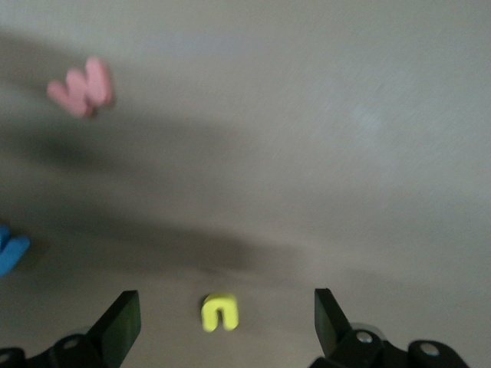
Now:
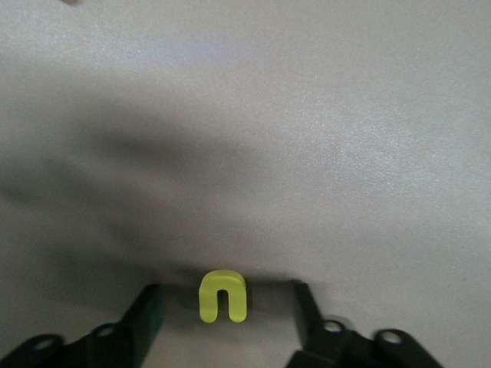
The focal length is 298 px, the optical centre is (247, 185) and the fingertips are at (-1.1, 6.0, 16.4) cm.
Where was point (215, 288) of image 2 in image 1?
[214, 307]
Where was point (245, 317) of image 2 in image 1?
[237, 326]
